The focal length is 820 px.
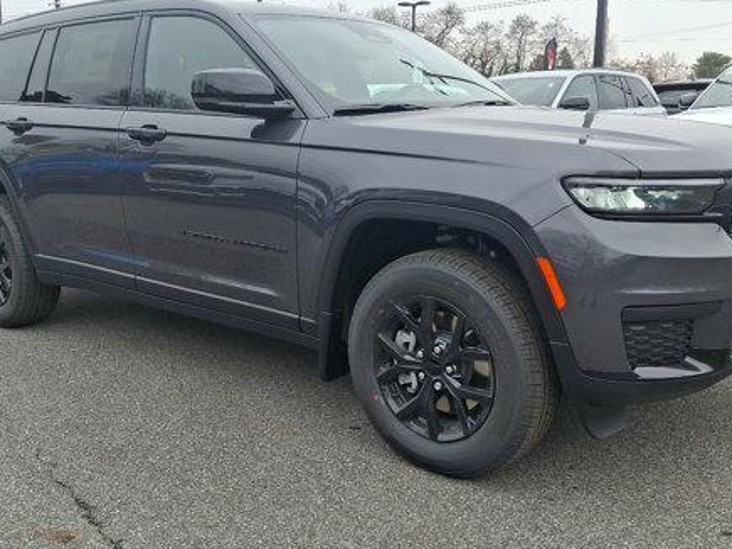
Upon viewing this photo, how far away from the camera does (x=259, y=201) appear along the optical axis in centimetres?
340

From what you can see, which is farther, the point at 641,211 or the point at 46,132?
the point at 46,132

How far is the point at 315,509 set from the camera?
2858 mm

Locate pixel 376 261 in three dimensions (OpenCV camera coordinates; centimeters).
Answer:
(4, -5, 336)

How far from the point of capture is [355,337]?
319cm

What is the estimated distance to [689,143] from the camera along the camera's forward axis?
272 cm

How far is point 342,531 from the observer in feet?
8.92

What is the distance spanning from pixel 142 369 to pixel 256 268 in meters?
1.21

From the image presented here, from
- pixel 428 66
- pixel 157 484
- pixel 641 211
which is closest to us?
pixel 641 211

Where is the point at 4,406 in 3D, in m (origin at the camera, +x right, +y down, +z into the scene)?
(-1.66, 0.60, 3.83)

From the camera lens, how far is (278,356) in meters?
4.50

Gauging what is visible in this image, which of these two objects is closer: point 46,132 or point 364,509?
point 364,509

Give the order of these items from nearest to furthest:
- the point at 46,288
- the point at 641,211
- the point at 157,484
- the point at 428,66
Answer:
1. the point at 641,211
2. the point at 157,484
3. the point at 428,66
4. the point at 46,288

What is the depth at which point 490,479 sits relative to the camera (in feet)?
9.92

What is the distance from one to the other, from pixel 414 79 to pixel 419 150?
1.02 m

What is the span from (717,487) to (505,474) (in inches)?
29.6

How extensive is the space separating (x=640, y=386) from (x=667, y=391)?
0.10 m

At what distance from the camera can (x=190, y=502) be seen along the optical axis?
9.55 ft

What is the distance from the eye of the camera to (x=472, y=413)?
2.99 meters

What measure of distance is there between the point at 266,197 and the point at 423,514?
1389mm

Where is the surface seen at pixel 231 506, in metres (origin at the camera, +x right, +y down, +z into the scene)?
(-0.46, 0.80, 2.88)

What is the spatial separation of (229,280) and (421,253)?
1001 millimetres
